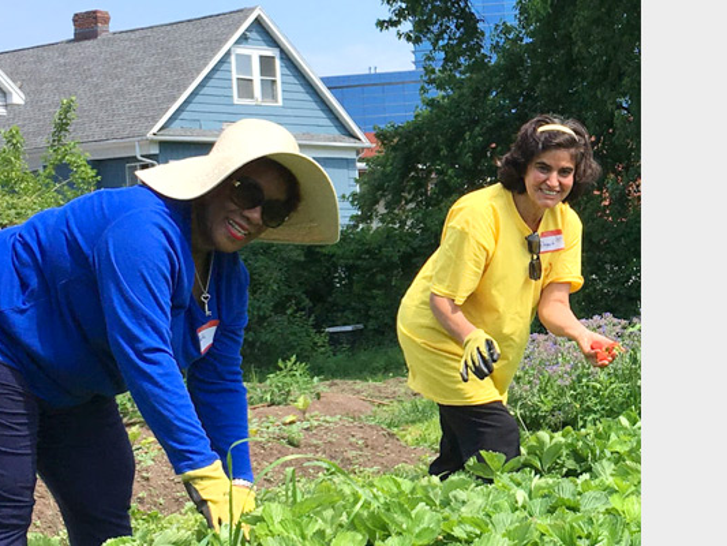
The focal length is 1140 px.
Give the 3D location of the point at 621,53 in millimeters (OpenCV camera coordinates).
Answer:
(1971, -1675, 8803)

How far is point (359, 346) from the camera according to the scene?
12.0 meters

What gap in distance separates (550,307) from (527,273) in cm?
18

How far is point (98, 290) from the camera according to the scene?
232cm

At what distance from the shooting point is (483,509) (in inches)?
80.9

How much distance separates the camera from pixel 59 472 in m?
2.81

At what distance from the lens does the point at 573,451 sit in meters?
2.97

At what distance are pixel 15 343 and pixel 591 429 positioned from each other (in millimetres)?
1598

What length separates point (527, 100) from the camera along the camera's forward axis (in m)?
11.4

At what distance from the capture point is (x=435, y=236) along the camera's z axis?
12.0m

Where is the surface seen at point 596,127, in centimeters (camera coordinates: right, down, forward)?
(187, -117, 922)

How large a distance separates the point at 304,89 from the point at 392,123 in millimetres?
4984

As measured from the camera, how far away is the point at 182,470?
2164 millimetres

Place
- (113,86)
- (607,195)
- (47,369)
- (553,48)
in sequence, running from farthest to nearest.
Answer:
1. (113,86)
2. (553,48)
3. (607,195)
4. (47,369)

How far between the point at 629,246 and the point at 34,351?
664cm

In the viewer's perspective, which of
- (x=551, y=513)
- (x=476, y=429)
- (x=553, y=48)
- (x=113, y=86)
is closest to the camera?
(x=551, y=513)

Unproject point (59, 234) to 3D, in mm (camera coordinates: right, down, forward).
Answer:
(-648, -83, 2398)

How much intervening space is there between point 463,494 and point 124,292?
747 millimetres

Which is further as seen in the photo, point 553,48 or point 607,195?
point 553,48

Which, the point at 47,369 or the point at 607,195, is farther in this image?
the point at 607,195

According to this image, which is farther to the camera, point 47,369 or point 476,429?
point 476,429

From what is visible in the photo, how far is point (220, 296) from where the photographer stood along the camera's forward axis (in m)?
2.61

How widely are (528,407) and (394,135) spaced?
6.90 meters
